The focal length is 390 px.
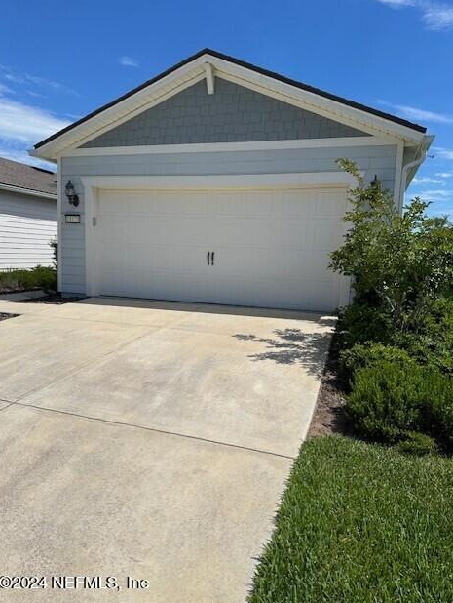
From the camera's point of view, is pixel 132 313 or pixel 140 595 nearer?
pixel 140 595

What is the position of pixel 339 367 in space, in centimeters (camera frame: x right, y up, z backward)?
(137, -79, -467)

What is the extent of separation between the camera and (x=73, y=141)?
8.87 meters

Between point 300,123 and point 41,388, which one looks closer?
point 41,388

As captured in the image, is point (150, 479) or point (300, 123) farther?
point (300, 123)

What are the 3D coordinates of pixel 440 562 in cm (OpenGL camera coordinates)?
(103, -125, -186)

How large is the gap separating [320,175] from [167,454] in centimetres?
624

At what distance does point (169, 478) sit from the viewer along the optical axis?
2535mm

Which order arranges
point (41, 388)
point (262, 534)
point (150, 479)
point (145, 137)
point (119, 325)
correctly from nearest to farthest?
point (262, 534) → point (150, 479) → point (41, 388) → point (119, 325) → point (145, 137)

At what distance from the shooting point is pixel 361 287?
227 inches

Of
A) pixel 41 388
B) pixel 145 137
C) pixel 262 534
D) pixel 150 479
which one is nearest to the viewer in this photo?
pixel 262 534

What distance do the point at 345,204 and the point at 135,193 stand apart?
4669 millimetres

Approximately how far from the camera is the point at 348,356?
4.40m

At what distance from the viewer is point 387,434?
3.11 m

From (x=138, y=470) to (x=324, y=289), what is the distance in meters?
6.10

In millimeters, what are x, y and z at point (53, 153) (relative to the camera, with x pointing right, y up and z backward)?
(-4115, 3505, -9167)

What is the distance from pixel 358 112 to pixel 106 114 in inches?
205

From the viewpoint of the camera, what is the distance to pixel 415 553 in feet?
6.23

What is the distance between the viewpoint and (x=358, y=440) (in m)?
3.14

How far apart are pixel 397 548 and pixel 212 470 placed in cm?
118

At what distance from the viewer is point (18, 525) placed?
82.9 inches

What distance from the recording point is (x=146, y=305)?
328 inches

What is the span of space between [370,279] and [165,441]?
3.52m
